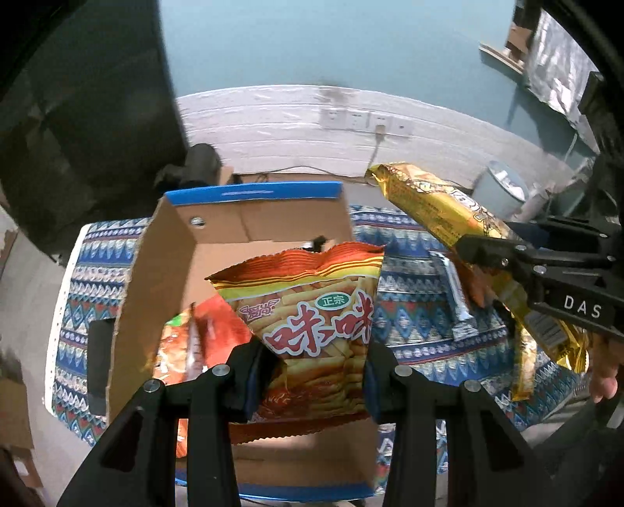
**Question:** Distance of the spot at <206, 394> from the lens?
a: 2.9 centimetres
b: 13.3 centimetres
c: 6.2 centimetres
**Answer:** c

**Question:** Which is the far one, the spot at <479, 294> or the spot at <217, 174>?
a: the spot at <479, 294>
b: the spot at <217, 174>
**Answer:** b

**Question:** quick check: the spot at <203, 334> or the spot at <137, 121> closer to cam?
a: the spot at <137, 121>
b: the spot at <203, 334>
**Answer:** b

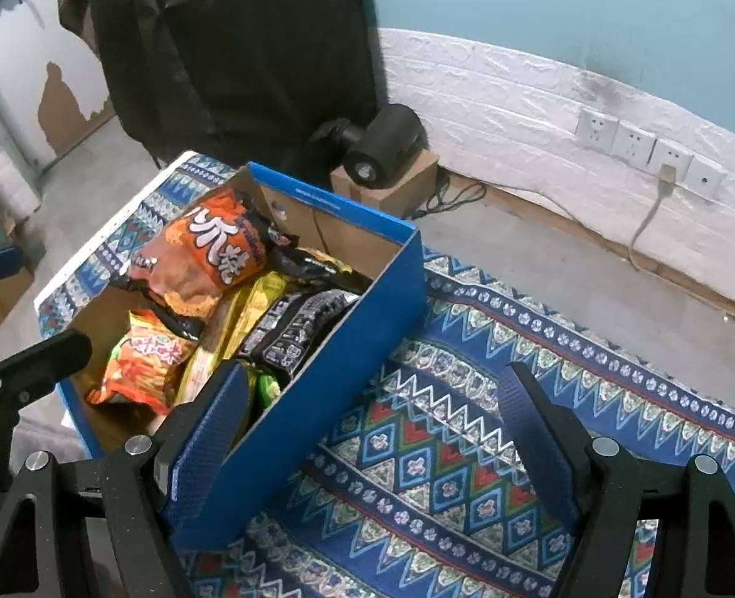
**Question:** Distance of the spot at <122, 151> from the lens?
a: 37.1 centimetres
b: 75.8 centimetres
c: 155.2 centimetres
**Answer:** c

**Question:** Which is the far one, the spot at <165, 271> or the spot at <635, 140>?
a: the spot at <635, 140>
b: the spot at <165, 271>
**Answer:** a

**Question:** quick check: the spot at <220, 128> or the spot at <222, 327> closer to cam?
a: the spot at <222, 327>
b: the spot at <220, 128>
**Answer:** a

